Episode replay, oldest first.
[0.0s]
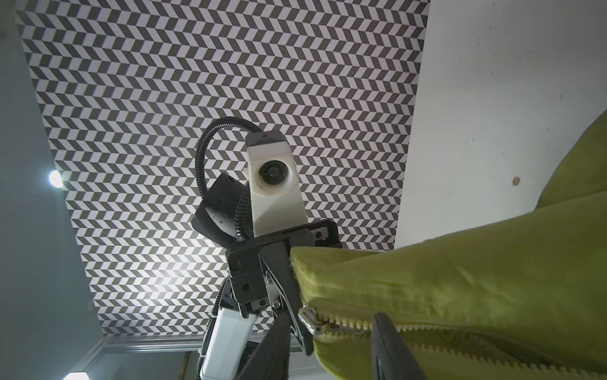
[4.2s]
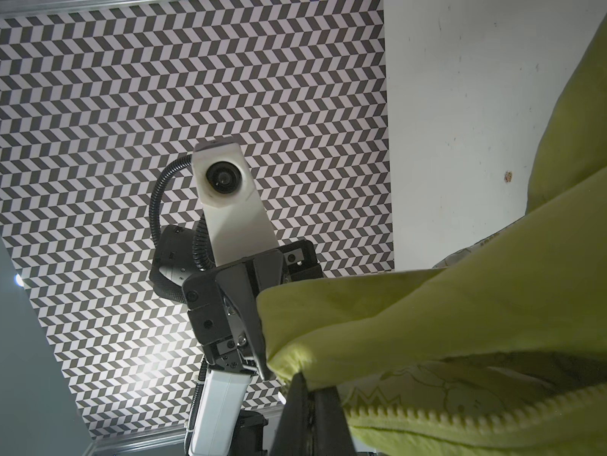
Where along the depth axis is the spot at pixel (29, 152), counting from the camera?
585 millimeters.
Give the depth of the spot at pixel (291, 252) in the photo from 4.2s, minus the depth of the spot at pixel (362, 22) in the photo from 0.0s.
-323 millimeters.
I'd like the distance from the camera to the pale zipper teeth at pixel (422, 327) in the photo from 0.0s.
110 millimeters.
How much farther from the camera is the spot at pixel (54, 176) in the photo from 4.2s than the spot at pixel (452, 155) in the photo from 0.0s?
205 millimeters.
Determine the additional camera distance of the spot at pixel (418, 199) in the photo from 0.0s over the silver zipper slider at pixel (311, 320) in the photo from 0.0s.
406 millimeters.
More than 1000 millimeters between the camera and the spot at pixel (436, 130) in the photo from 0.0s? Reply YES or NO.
NO.
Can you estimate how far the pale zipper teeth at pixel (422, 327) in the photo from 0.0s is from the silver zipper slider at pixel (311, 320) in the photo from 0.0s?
59 millimeters.
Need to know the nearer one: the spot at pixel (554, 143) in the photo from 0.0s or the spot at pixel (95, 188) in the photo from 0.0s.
The spot at pixel (554, 143) in the photo from 0.0s.
